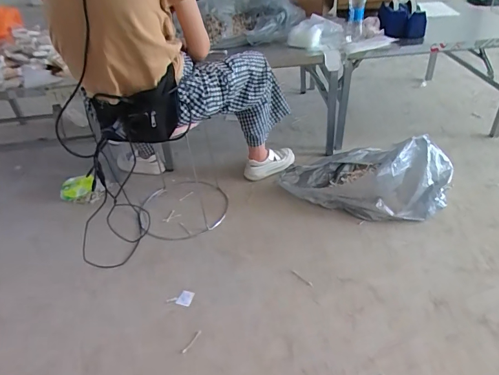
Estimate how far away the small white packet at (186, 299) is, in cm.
113.6
